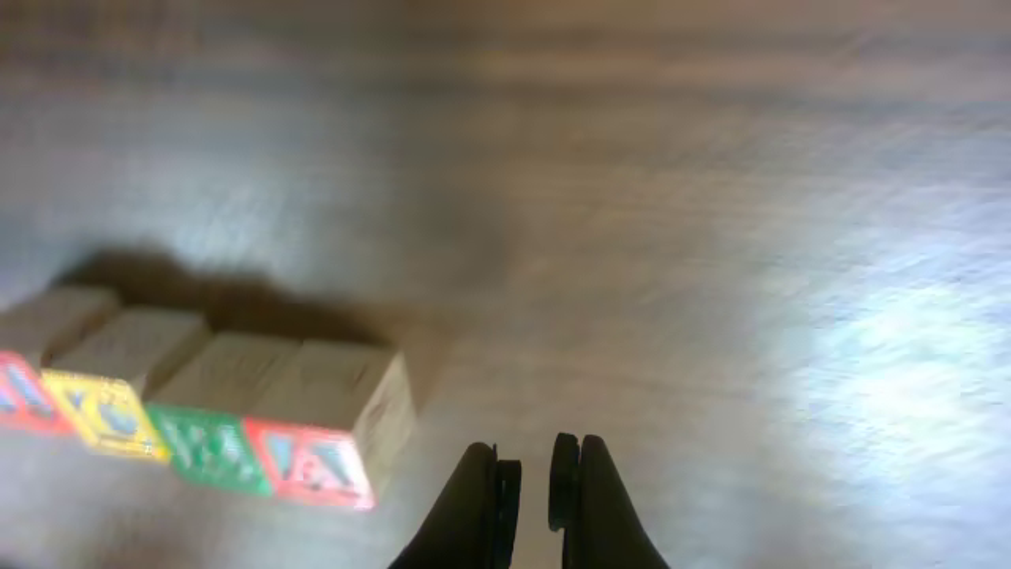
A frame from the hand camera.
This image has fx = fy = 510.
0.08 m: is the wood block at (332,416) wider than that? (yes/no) no
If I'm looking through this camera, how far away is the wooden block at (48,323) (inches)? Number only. 5.5
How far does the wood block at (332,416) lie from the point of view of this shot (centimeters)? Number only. 12.3
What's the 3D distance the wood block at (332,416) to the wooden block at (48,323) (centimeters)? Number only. 9.0
